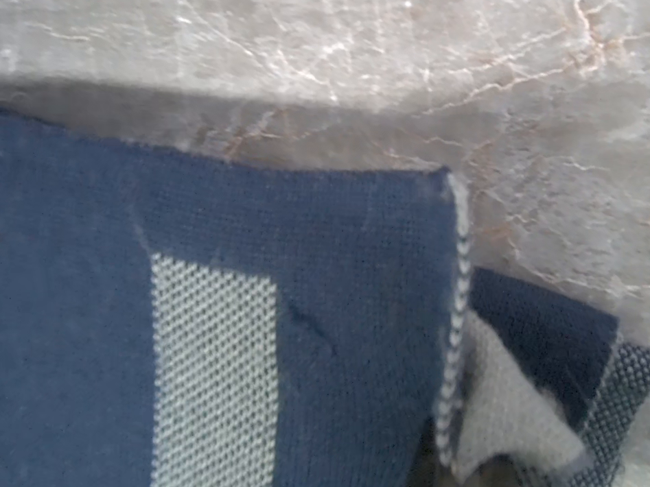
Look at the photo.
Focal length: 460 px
the point at (528, 229) depth from viewpoint = 0.123 m
the point at (506, 407) distance from viewpoint = 0.111 m
depth reading for the point at (594, 324) = 0.118 m
depth to the point at (502, 7) = 0.119 m
estimated depth of the point at (492, 20) = 0.120 m
the point at (217, 107) distance from viewpoint = 0.146 m
the point at (35, 12) range from camera = 0.160 m
